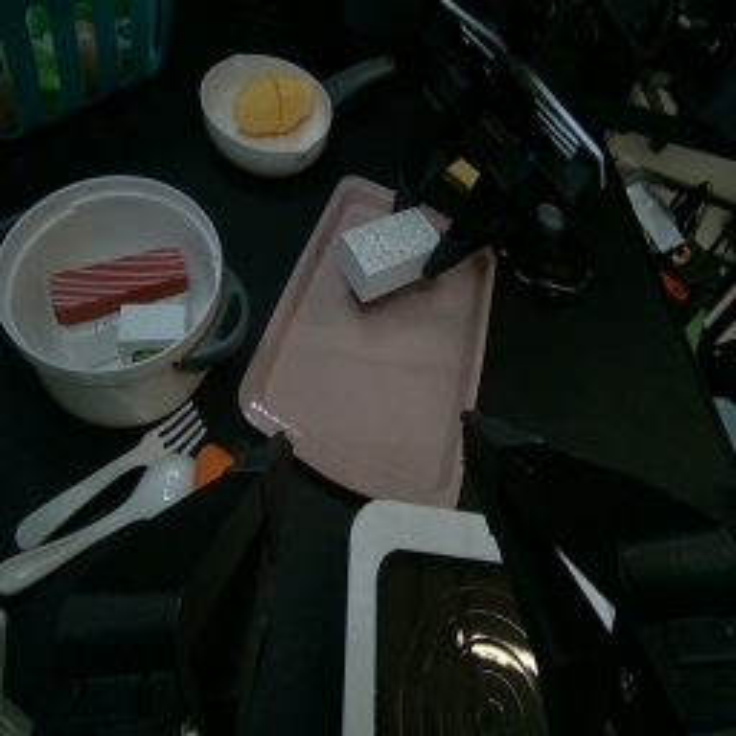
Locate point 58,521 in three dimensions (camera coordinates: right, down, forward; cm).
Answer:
(-17.1, 6.2, 24.6)

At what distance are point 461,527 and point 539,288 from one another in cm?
24.7

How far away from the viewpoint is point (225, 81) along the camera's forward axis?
459 mm

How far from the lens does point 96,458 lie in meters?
0.273

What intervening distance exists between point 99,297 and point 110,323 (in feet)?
0.048

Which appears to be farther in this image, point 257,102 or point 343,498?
point 257,102

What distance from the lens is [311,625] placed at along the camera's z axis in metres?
0.256

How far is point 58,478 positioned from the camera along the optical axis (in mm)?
263

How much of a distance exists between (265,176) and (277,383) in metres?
0.186

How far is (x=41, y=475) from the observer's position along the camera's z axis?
262 millimetres

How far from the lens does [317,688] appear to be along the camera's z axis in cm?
24.2

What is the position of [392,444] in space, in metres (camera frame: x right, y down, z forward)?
(0.016, 0.039, 0.325)

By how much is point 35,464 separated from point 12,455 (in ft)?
0.045

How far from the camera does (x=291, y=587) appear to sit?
26.3 cm

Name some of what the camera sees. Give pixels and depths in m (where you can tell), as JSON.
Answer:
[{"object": "white bowl", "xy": [58, 360]}, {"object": "yellow disc", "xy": [265, 107], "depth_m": 0.449}, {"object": "pink-red packet", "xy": [116, 283], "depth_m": 0.295}, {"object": "white fork", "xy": [87, 490]}]

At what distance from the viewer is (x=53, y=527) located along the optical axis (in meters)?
0.244

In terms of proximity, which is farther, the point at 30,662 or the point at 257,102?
the point at 257,102
